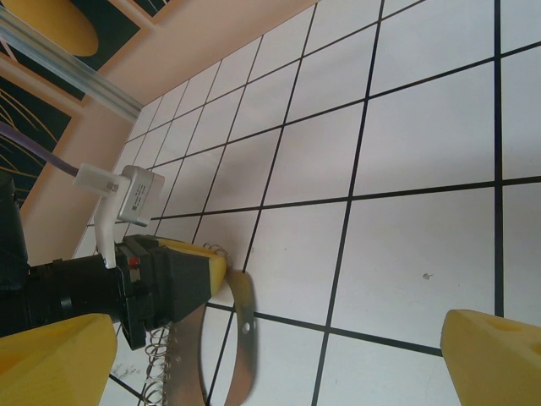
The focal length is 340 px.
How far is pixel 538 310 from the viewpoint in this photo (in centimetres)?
16.0

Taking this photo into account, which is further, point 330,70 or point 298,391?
point 330,70

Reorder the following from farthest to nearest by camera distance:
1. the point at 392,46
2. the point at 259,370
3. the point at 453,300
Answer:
the point at 392,46 → the point at 259,370 → the point at 453,300

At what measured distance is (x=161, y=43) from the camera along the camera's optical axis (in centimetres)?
61.0

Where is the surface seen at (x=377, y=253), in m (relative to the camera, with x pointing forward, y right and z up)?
(0.228, 0.073, -0.032)

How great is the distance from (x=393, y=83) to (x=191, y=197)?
27.5cm

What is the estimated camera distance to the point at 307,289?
25.4cm

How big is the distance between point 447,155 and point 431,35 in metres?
0.126

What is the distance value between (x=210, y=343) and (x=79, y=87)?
0.695m

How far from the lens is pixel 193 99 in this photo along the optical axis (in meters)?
0.587

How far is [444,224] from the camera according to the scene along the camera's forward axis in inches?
8.14

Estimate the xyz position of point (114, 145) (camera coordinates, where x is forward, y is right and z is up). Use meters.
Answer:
(0.786, -0.368, 0.145)

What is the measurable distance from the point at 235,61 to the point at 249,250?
1.157 feet

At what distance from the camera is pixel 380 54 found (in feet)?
1.025

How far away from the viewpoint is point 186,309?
26.7cm

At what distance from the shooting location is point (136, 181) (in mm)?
242

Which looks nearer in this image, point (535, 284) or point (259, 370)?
point (535, 284)

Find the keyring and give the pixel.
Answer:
[241, 338]
